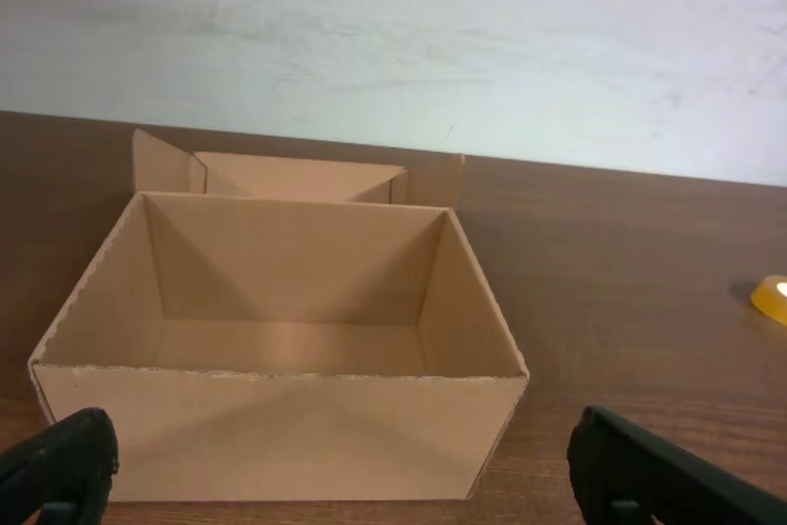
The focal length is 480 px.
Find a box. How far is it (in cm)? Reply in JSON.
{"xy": [280, 336], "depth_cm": 33.1}
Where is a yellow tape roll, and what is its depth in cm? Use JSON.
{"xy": [784, 296], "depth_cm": 40.0}
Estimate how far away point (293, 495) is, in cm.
23.2
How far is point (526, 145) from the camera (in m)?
0.613
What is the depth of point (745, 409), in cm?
31.9
